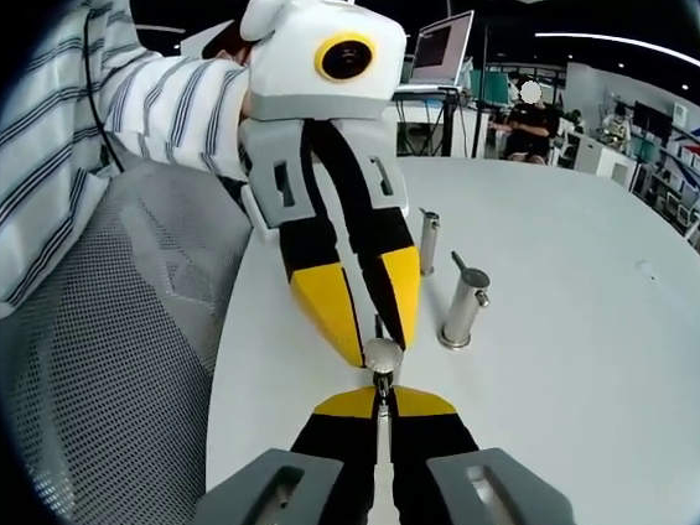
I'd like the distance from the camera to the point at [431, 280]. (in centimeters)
24.2
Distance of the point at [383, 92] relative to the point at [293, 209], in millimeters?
79
